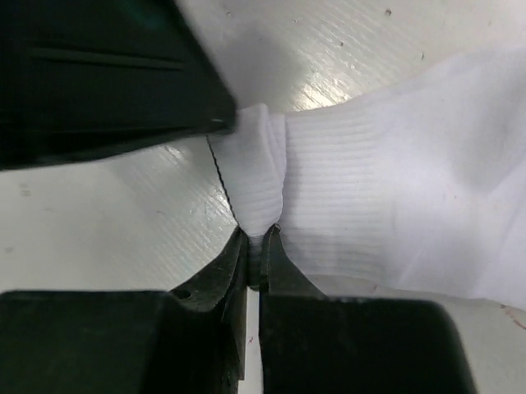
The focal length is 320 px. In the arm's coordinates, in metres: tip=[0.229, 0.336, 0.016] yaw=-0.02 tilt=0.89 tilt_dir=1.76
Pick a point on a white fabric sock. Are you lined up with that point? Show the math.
White fabric sock: pixel (400, 194)
Going straight down, the gripper lands at: (261, 233)
Error right in the image ≈ 0.062 m
Error up in the image ≈ 0.019 m
Image right, in the arm's axes = (cos(yaw), sin(yaw)) = (cos(-0.02), sin(-0.02)) = (1.000, -0.020)
Image up, in the arm's axes = (-sin(yaw), cos(yaw)) = (0.020, 1.000)
Move = error right · image right + error up · image up = 0.062 · (1.000, -0.020) + 0.019 · (0.020, 1.000) = (0.062, 0.018) m
New position = tip + move = (0.229, 0.336) + (0.062, 0.018) = (0.291, 0.354) m
Distance to move = √(0.062² + 0.018²) = 0.065 m
Lined up (within 0.02 m)? 0.065 ≥ 0.02, so no
